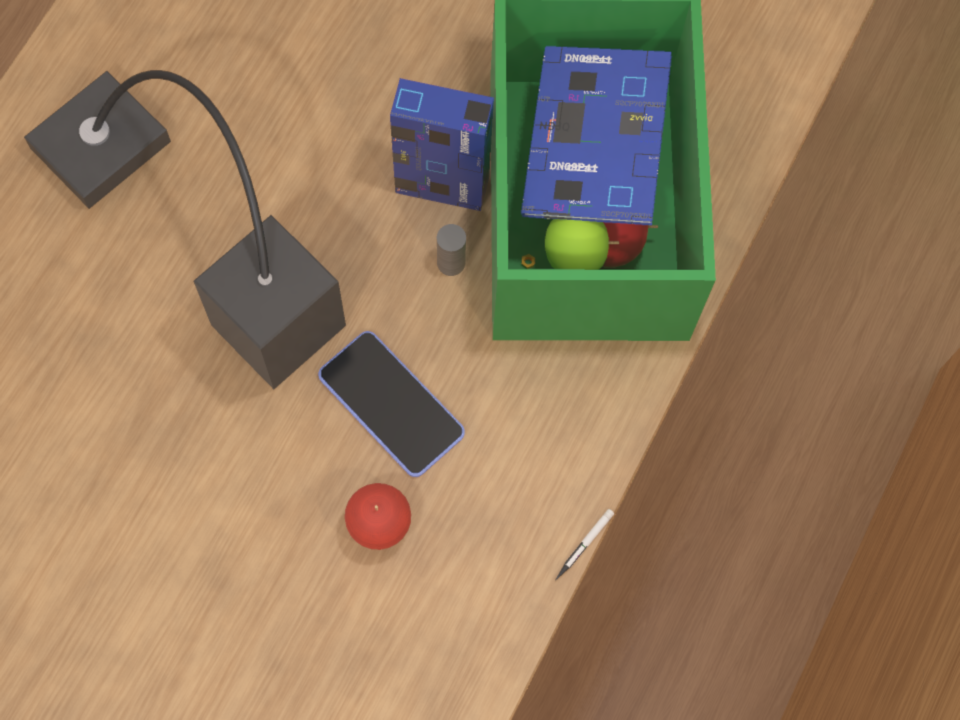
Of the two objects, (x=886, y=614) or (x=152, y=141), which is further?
(x=886, y=614)

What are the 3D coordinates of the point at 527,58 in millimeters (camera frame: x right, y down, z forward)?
(49, -312, 1701)

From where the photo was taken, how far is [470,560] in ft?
5.213

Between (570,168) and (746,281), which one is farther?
(746,281)

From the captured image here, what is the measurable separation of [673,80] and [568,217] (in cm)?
24.4

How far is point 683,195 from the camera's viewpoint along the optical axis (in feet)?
5.383

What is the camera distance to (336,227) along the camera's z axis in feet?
5.564

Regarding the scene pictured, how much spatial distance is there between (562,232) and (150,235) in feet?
1.428

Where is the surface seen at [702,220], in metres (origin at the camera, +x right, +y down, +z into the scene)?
(0.206, -0.129, 1.521)

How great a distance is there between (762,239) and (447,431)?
123.5 cm

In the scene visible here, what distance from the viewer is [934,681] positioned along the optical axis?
1.585 m

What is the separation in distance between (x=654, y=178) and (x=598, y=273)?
0.124m

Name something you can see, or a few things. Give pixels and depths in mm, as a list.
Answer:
- phone [391,404]: 1628 mm
- box [441,143]: 1573 mm

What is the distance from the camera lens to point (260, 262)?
1.527m

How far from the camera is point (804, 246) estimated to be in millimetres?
2714

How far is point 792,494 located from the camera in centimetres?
258.1

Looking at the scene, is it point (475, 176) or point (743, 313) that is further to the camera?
point (743, 313)

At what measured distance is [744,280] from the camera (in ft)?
8.836
